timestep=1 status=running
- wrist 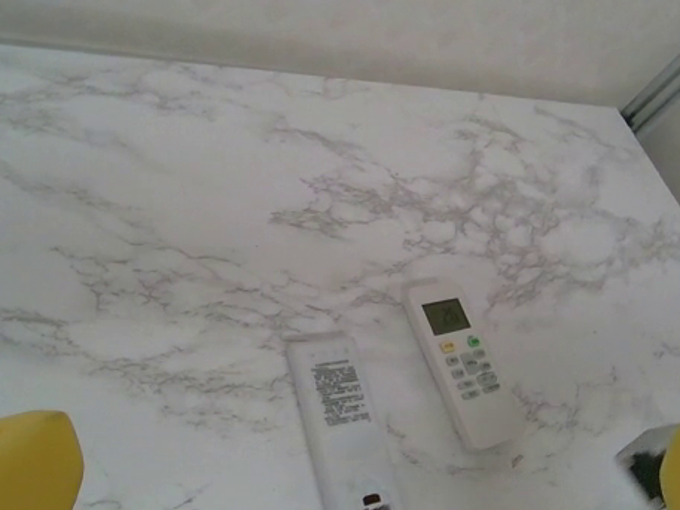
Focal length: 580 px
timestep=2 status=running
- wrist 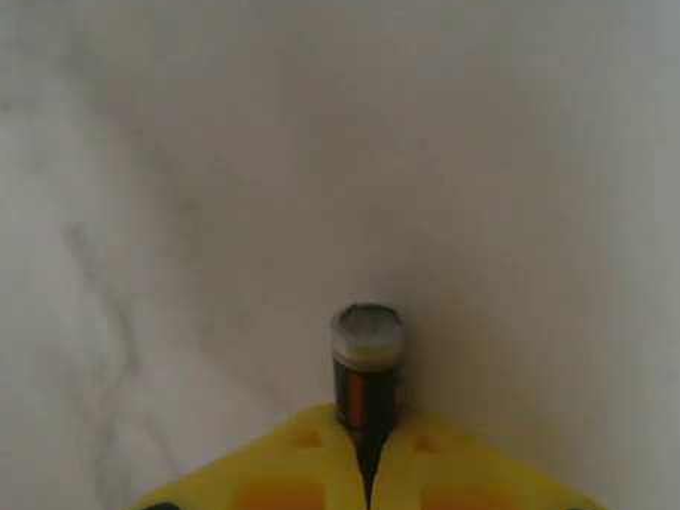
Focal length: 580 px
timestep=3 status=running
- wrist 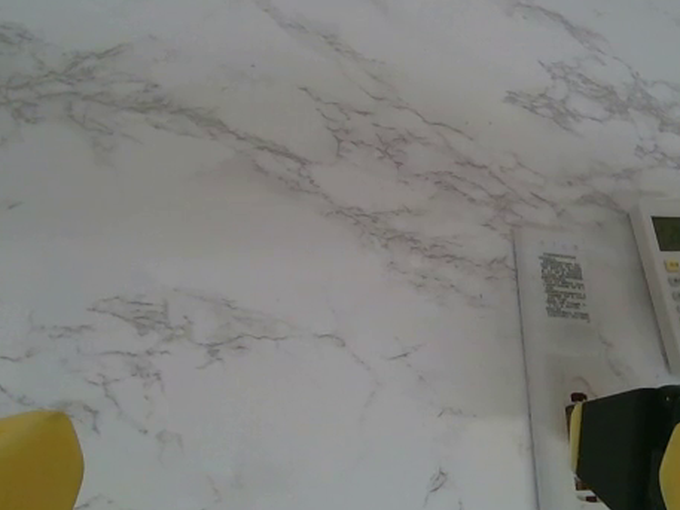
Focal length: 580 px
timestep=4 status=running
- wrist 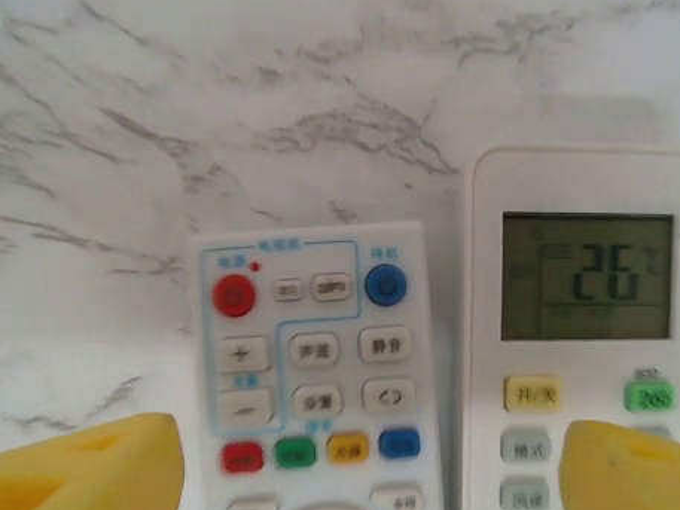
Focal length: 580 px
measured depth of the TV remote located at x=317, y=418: 5 in
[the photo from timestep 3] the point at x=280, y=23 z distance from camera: 15 in
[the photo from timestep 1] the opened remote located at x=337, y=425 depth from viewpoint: 14 in
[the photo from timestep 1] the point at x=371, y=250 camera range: 19 in
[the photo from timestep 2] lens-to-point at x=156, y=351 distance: 4 in
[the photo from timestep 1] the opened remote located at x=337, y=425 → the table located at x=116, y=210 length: 8 in
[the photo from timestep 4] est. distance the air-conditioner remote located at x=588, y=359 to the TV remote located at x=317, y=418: 2 in
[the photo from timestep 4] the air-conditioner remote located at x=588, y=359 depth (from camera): 5 in
